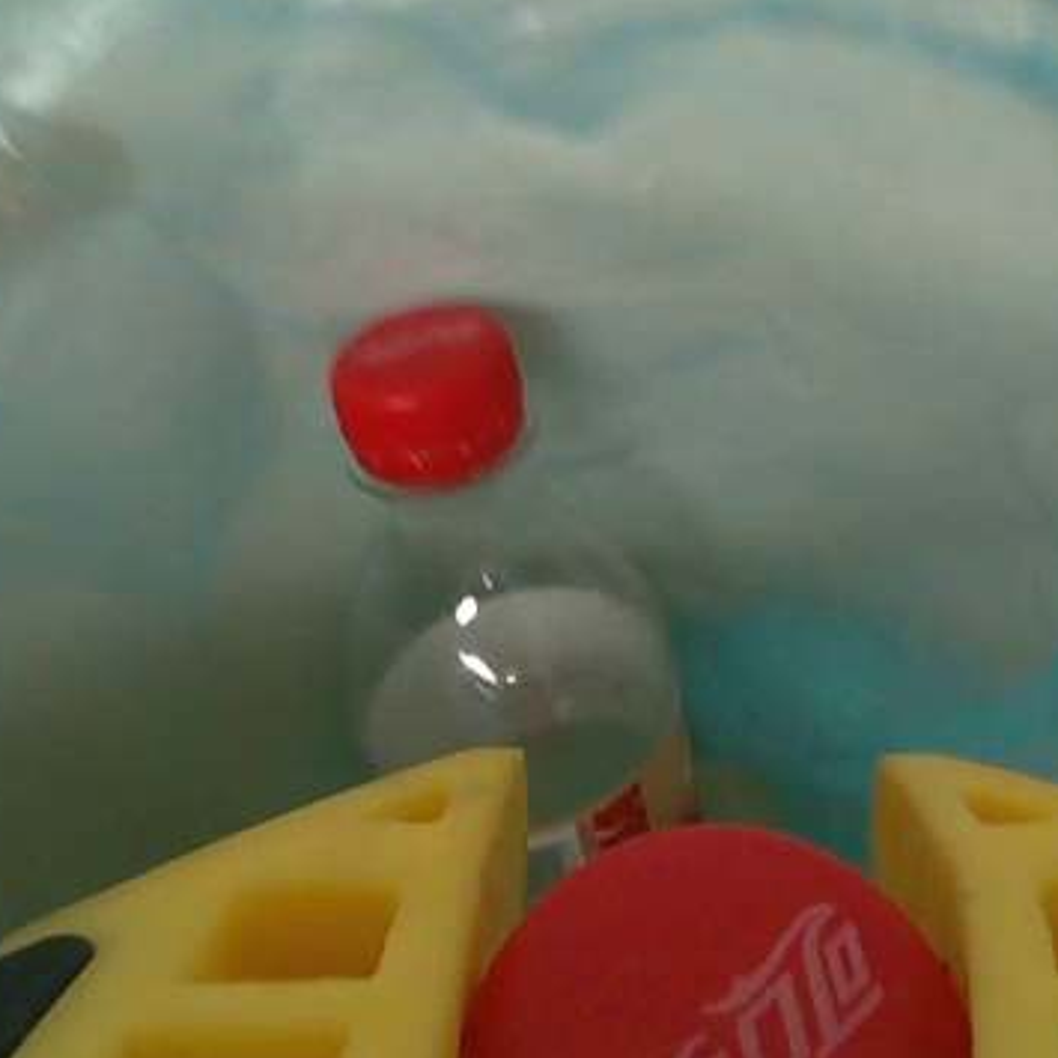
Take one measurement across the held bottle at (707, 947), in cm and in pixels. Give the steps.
Real span ≈ 2.4 cm
Opposite edges: (508, 947), (928, 947)
Apparent span = 928 − 508 = 420 px
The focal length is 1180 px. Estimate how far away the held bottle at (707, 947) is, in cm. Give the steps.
Depth = focal length × real span / apparent span = 1180 × 2.4 / 420 = 6.7 cm
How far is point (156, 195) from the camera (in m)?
0.15
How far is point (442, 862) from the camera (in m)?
0.07
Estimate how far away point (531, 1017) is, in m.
0.06
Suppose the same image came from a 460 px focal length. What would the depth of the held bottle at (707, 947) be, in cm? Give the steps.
Depth = focal length × real span / apparent span = 460 × 2.4 / 420 = 2.6 cm
